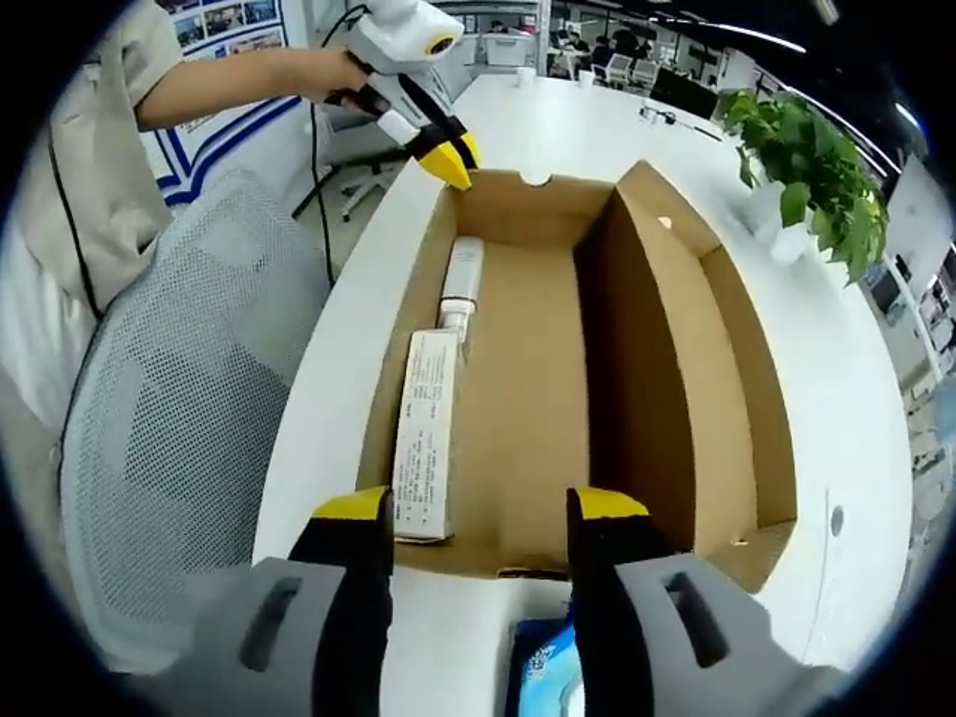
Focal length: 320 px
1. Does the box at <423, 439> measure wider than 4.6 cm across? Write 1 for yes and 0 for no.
0
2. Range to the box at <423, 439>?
approx. 15.4 cm
